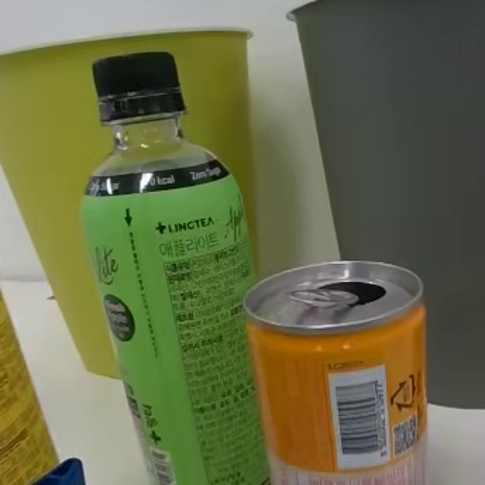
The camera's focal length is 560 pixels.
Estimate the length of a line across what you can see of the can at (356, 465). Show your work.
Actual size: about 4.6 cm
Edges: (273, 472), (425, 461)
Apparent size = sqrt((425 - 273)^2 + (472 - 461)^2) = 152 px
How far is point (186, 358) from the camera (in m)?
0.210
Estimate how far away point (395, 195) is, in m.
0.287
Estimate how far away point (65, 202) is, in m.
0.353
